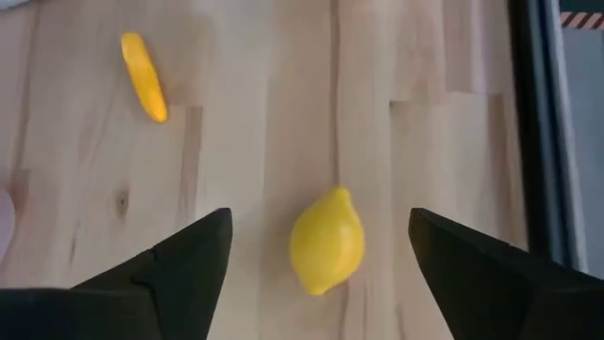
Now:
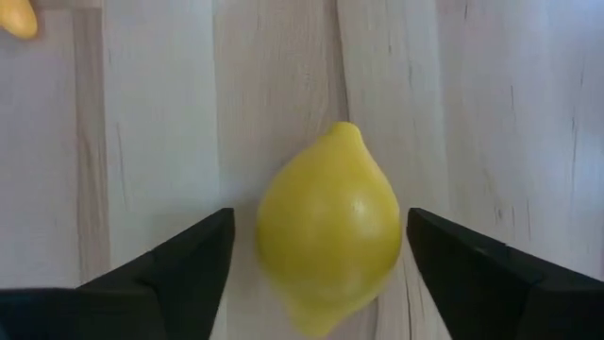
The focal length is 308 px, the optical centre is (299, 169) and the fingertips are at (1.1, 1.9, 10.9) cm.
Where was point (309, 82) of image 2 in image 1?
[318, 157]
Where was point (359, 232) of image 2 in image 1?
[343, 246]
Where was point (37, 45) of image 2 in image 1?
[165, 125]
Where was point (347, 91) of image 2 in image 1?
[339, 165]
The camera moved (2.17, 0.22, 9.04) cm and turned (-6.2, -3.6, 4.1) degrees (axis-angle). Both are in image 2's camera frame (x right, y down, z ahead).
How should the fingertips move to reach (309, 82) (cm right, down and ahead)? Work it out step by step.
Match in image 1: (318, 157)
Lens distortion: small
Corrected for the turn = (318, 157) rotated by (6.2, 3.6, -4.1) degrees = (336, 121)
Parallax in y = 121 - 82 = 39 px
Pixels from centre = 121 - 169 = -48 px
Depth = (focal length * move down - pixels from centre * move ahead) / parallax = (308 * 0.22 - (-48) * 9.04) / 39 = (67.76 - (-433.92)) / 39 = 501.68 / 39 = 12.9 cm
Right of the camera = (x - centre x) * depth / focal length = (309 - 299) * 12.9 / 308 = 0.4 cm
Down from the camera = (y - centre y) * depth / focal length = (82 - 169) * 12.9 / 308 = -3.6 cm
From the fingertips = (right, down, depth) - fingertips = (0.4, -3.6, 12.9) - (1.1, 1.9, 10.9) = (-0.7, -5.5, 2.0) cm
Is that point where the fingertips would close? no
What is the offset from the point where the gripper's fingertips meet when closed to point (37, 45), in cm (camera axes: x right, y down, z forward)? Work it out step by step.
Match in image 1: (165, 125)
Lens distortion: small
Corrected for the turn = (165, 125) rotated by (6.2, 3.6, -4.1) degrees = (181, 101)
Parallax in x = 181 - 37 = 144 px
Pixels from centre = 181 - 299 = -118 px
Depth = (focal length * move right - pixels from centre * move ahead) / parallax = (308 * 2.17 - (-118) * 9.04) / 144 = (668.36 - (-1066.72)) / 144 = 1735.08 / 144 = 12.0 cm
Right of the camera = (x - centre x) * depth / focal length = (37 - 299) * 12.0 / 308 = -10.2 cm
Down from the camera = (y - centre y) * depth / focal length = (45 - 169) * 12.0 / 308 = -4.8 cm
From the fingertips = (right, down, depth) - fingertips = (-10.2, -4.8, 12.0) - (1.1, 1.9, 10.9) = (-11.3, -6.7, 1.1) cm
Is that point where the fingertips would close? no
